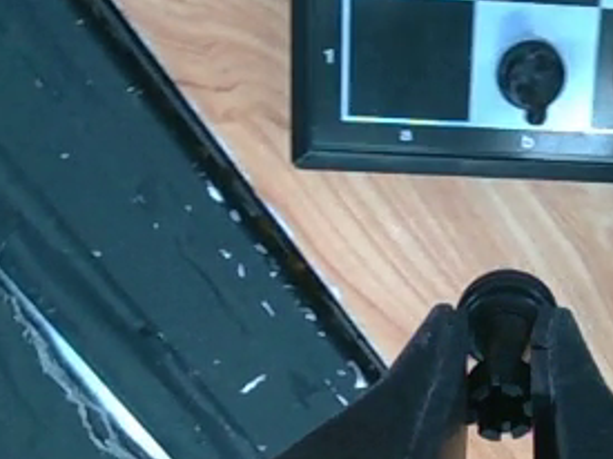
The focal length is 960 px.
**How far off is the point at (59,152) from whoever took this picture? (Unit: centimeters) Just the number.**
28.1

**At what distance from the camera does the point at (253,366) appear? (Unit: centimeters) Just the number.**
29.6

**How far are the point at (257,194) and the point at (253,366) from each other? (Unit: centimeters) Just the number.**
5.2

